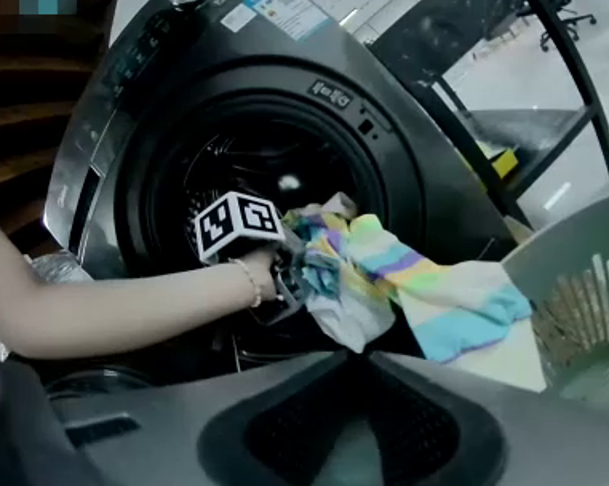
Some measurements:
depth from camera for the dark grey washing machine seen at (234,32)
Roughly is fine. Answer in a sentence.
From the lens, the dark grey washing machine seen at (234,32) is about 26 centimeters away.
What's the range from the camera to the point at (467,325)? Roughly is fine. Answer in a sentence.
In camera coordinates, the point at (467,325) has a depth of 16 centimeters.
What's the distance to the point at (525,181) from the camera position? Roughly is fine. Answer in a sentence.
The depth of the point at (525,181) is 46 centimeters.
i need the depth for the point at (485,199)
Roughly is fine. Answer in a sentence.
The estimated depth of the point at (485,199) from the camera is 34 centimeters.
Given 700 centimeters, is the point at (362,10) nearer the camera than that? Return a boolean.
True
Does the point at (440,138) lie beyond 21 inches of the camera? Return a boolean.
False
